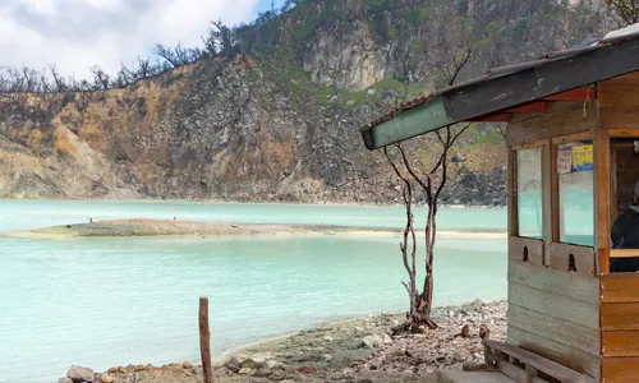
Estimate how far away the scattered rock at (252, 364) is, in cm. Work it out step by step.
Edges: (240, 363), (262, 365)
True span ≈ 29.3 cm
Span in the image = sqrt((262 - 240)^2 + (365 - 363)^2) = 22 px
Focal length ≈ 650 px
Distance from the camera = focal length * true span / span in the image = 650 * 29.3 / 22 = 865.7 cm
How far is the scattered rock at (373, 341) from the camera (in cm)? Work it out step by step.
Edges: (361, 342), (383, 340)
True span ≈ 35.6 cm
Span in the image = sqrt((383 - 361)^2 + (342 - 340)^2) = 22 px
Distance from the camera = focal length * true span / span in the image = 650 * 35.6 / 22 = 1051.8 cm
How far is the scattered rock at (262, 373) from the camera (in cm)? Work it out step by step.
Edges: (253, 373), (272, 373)
True span ≈ 23.7 cm
Span in the image = 272 - 253 = 19 px
Distance from the camera = focal length * true span / span in the image = 650 * 23.7 / 19 = 810.8 cm
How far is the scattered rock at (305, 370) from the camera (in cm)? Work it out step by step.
Edges: (297, 368), (314, 372)
True span ≈ 23.4 cm
Span in the image = sqrt((314 - 297)^2 + (372 - 368)^2) = 17 px
Distance from the camera = focal length * true span / span in the image = 650 * 23.4 / 17 = 894.7 cm
